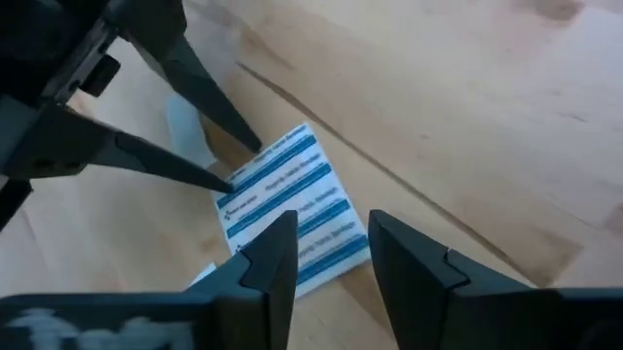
checking depth order, the spot at pixel (x=230, y=57) or the spot at pixel (x=525, y=221) nearer the camera? Answer: The spot at pixel (x=525, y=221).
the depth at the spot at pixel (x=337, y=106) (mm)? Answer: Around 139 mm.
Does the camera see the spot at pixel (x=123, y=157) from a shorter distance than the spot at pixel (x=581, y=156)? Answer: No.
Camera-to-spot at pixel (x=234, y=278) range (mm)? Answer: Around 63 mm.
What's the camera's distance to the spot at pixel (x=285, y=30) (mm)? Answer: Around 163 mm.
Find the real distance, not the image one, between the spot at pixel (x=285, y=30) and the spot at pixel (x=337, y=106). Give it in mm. Answer: Around 56 mm.
how far apart the spot at pixel (x=230, y=57) and the spot at pixel (x=123, y=157)
Give it in mm. Answer: Around 78 mm.
